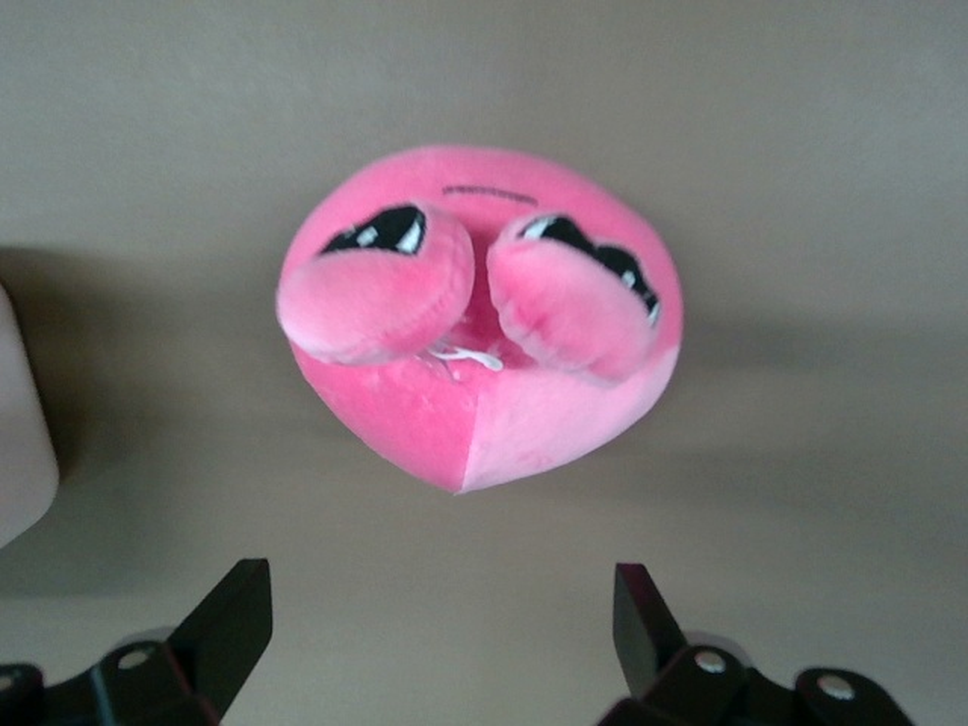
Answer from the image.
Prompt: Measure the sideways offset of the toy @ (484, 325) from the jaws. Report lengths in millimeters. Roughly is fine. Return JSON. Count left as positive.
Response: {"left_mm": -10}

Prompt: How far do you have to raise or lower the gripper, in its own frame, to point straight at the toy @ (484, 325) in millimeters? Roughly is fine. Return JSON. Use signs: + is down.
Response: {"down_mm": -69}

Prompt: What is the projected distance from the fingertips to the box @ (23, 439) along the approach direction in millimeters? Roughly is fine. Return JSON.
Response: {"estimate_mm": 210}

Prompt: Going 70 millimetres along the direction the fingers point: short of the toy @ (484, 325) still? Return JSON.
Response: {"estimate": false}

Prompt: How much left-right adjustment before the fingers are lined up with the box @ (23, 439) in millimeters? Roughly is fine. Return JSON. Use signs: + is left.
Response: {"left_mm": 284}

